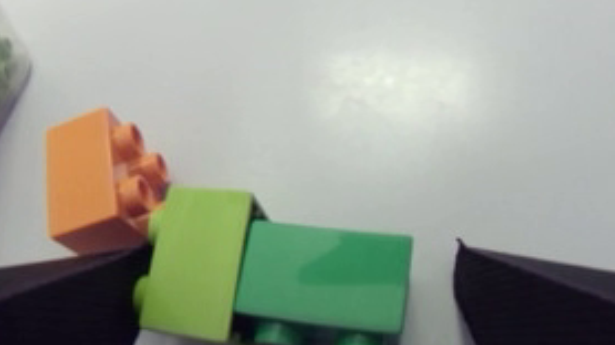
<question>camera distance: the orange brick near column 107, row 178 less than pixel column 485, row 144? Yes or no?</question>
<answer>Yes</answer>
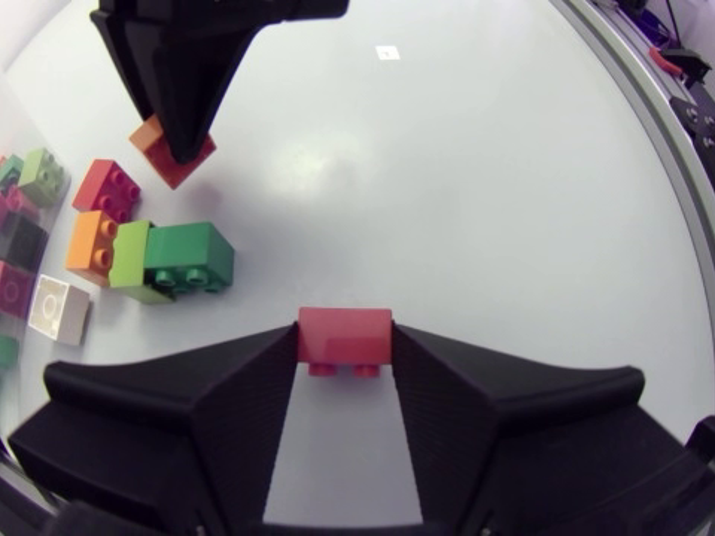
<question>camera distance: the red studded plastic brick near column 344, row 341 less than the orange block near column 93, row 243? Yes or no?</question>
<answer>Yes</answer>
